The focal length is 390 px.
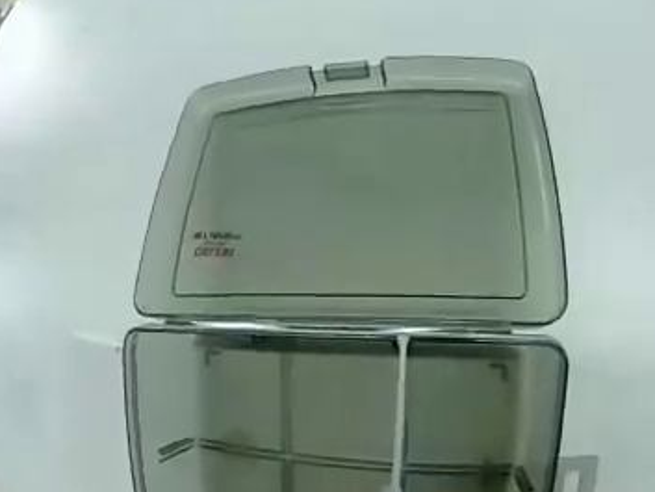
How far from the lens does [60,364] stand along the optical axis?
0.694ft

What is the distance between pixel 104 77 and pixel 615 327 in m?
0.375

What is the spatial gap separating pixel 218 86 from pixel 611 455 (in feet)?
0.851

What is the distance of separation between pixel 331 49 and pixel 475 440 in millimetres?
212

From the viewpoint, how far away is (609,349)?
132mm

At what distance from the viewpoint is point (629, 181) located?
145mm

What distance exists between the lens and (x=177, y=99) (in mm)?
225

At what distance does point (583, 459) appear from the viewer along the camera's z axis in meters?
0.092

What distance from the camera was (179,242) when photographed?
0.166 m

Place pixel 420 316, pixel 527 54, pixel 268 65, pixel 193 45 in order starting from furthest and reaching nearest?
pixel 193 45
pixel 268 65
pixel 527 54
pixel 420 316

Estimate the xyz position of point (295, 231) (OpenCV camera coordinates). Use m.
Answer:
(-0.013, -0.006, 0.158)

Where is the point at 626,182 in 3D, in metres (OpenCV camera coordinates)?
(0.139, -0.038, 0.146)

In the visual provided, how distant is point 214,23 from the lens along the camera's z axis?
236 millimetres

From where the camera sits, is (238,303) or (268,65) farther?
(268,65)

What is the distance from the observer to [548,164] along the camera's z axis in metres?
0.130

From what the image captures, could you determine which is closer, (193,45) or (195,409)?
(195,409)

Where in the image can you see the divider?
(401,413)

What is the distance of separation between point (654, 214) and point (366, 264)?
14.1 centimetres
